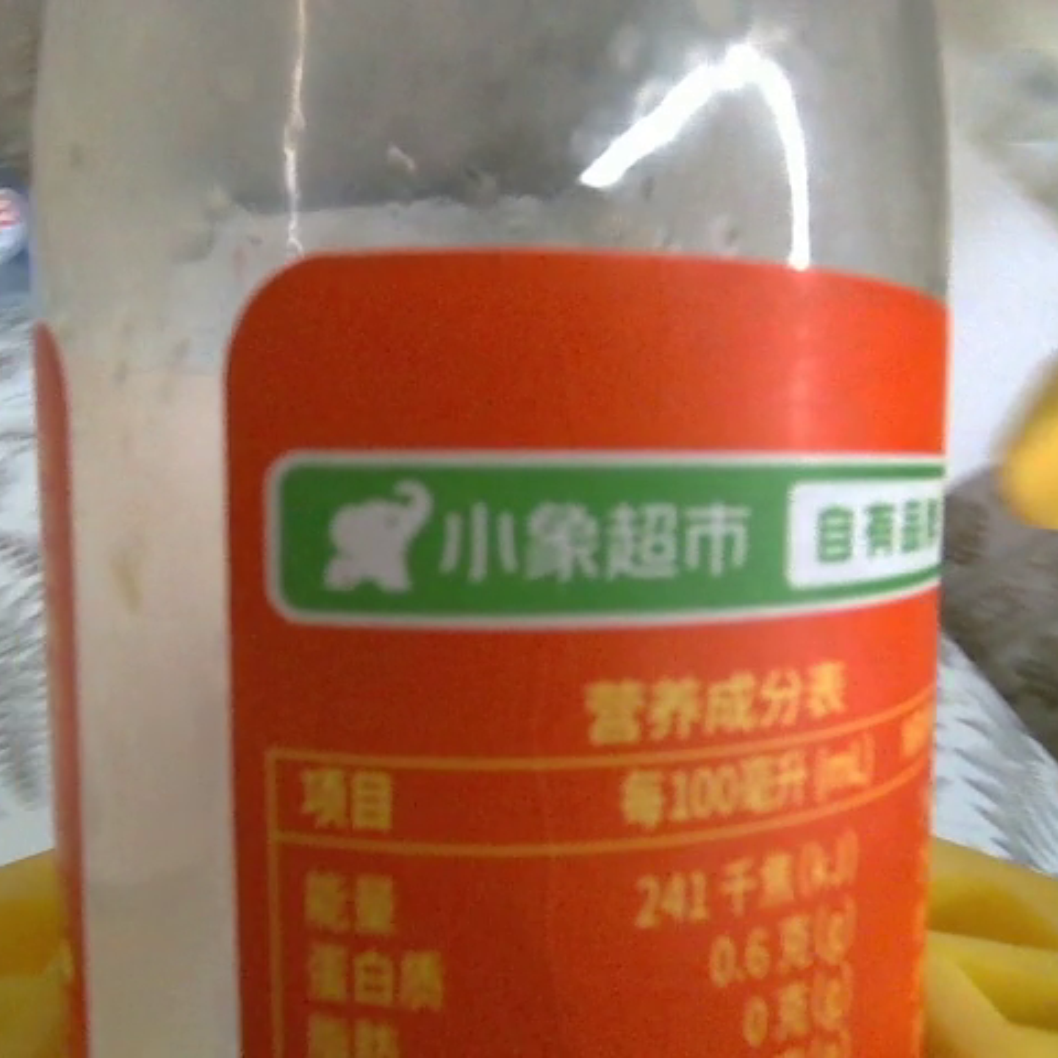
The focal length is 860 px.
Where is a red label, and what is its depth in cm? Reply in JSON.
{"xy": [585, 607], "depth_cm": 4.9}
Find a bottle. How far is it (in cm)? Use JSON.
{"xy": [492, 342], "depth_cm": 4.8}
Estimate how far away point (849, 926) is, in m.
0.050
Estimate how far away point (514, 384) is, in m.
0.048
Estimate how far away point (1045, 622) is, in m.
0.654
